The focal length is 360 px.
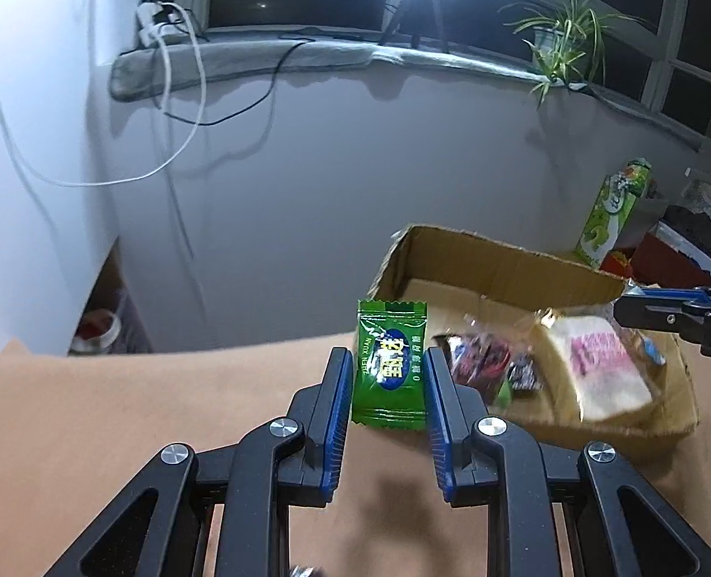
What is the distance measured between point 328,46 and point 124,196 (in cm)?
43.7

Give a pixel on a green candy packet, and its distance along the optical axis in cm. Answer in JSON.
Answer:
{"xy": [388, 362], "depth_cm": 11.8}

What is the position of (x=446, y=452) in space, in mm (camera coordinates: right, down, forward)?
(19, 37, 73)

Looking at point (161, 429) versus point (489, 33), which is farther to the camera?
point (489, 33)

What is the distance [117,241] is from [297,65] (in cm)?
46.9

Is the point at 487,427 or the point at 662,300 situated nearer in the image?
the point at 487,427

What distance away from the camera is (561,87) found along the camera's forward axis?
56.5cm

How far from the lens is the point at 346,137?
0.57 metres

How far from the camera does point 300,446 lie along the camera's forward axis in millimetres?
77

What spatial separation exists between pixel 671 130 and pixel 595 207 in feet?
1.23

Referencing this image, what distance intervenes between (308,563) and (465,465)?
0.517ft

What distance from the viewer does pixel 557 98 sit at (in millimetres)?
582

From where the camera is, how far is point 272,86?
489mm

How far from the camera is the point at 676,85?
1213mm

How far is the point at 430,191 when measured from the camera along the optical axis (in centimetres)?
67.6

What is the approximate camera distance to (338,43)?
47.3 centimetres

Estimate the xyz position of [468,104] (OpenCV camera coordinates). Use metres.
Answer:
(0.199, -0.331, 0.570)

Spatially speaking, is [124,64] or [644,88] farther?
[644,88]
